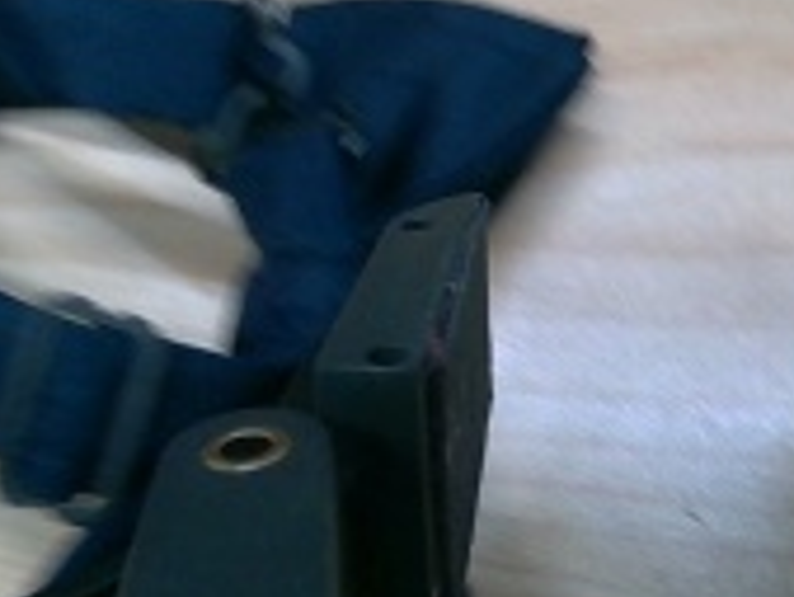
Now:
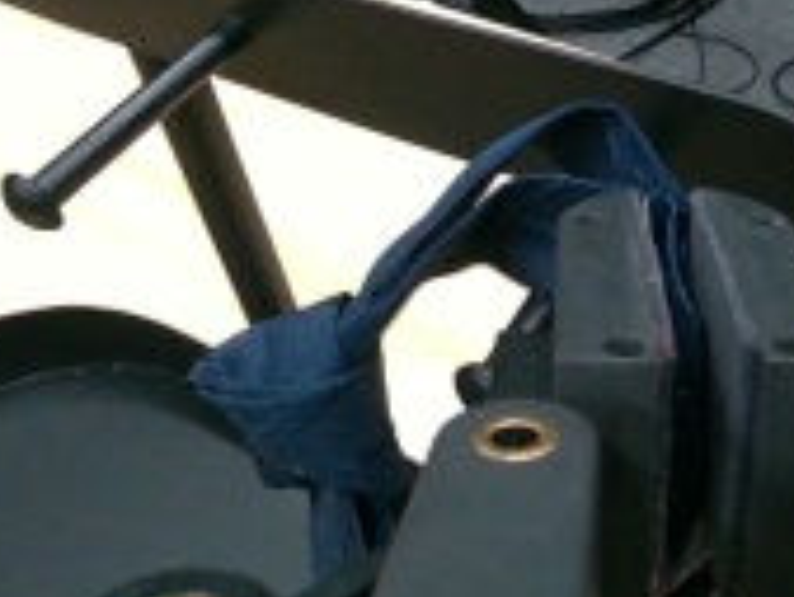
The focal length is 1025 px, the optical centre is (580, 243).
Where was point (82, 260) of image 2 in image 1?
out of view
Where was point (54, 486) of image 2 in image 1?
out of view
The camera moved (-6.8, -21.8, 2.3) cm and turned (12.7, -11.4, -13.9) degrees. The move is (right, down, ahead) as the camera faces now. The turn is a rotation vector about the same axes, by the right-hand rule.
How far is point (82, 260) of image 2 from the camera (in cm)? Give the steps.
Match in image 1: out of view, so can't triangulate
Depth ≈ 39.2 cm
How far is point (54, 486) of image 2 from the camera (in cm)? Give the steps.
Match in image 1: out of view, so can't triangulate
Depth ≈ 31.3 cm
